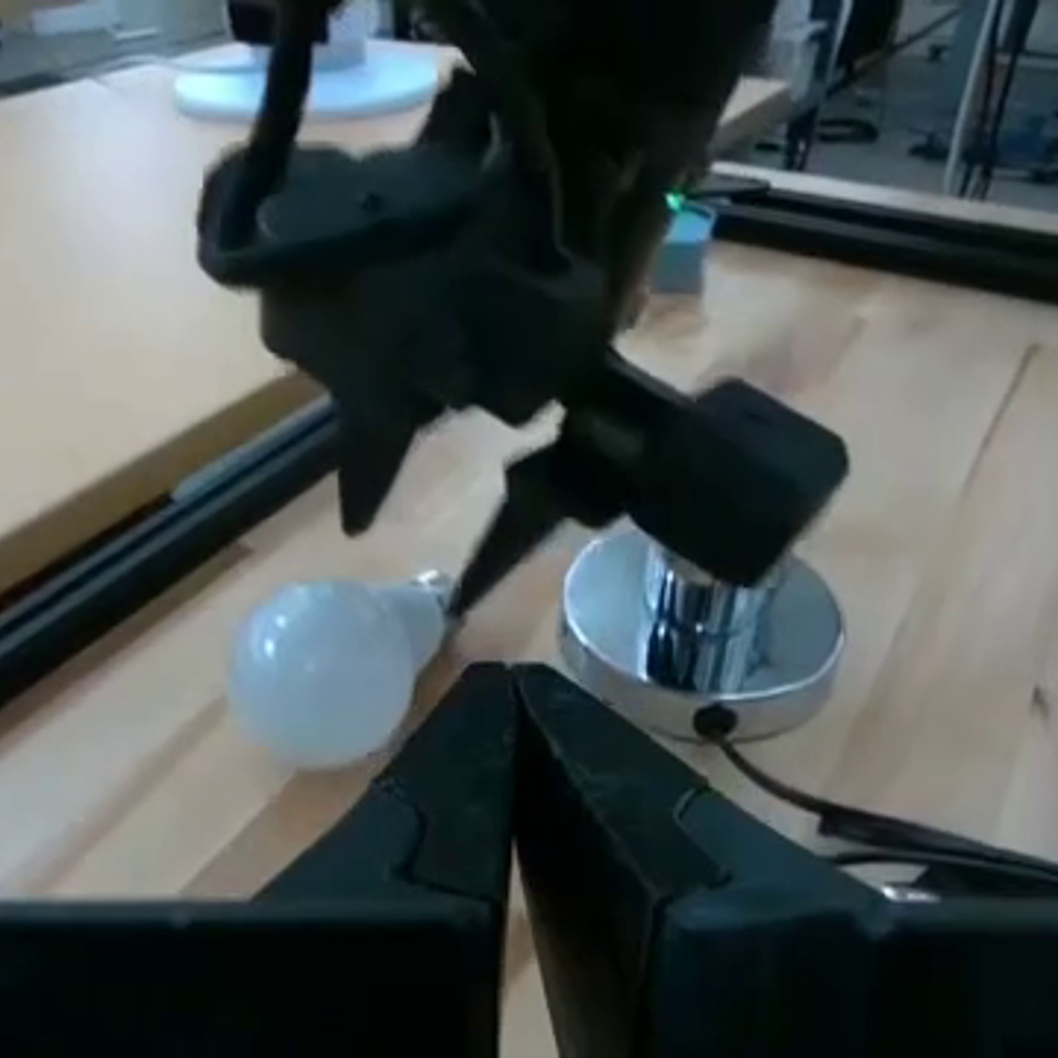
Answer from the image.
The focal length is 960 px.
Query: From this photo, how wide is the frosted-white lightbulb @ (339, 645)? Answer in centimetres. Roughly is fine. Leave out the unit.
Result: 6
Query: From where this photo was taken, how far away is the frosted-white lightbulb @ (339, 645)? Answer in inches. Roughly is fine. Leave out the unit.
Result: 11
